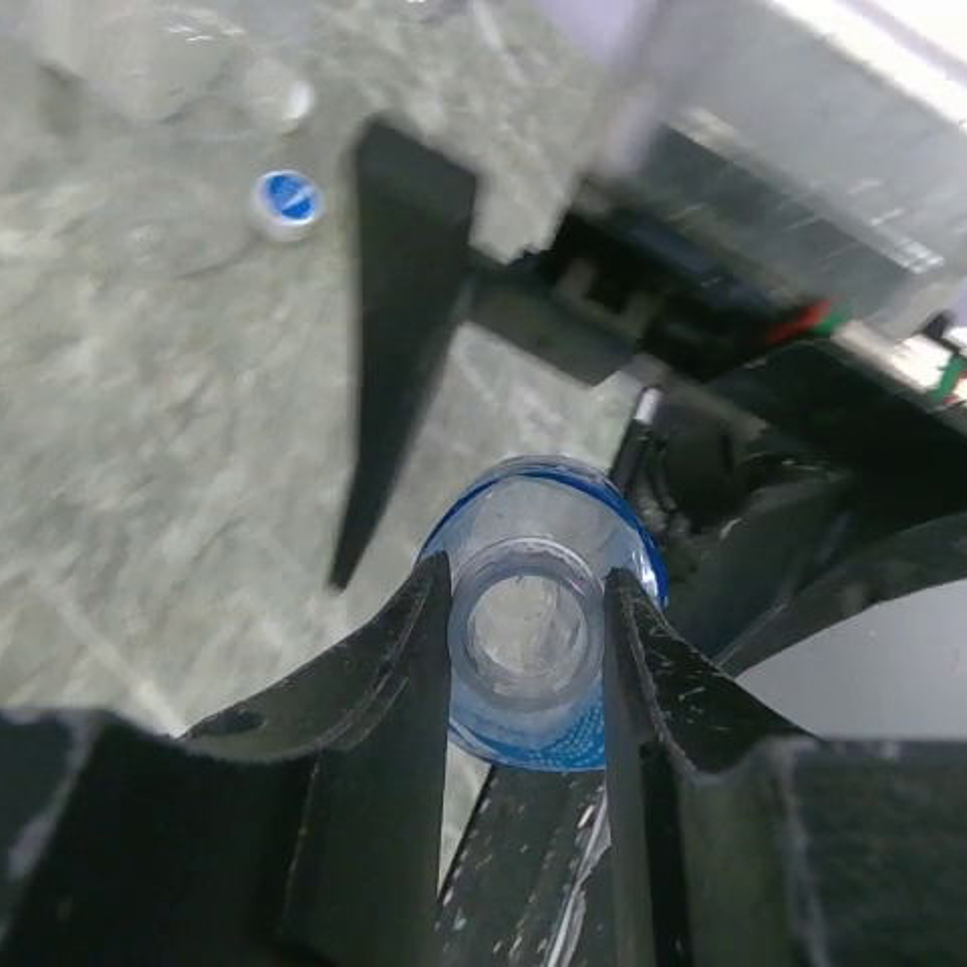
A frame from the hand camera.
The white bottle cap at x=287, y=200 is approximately 3.3 cm in width.
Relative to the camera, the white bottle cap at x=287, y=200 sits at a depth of 37.6 cm.
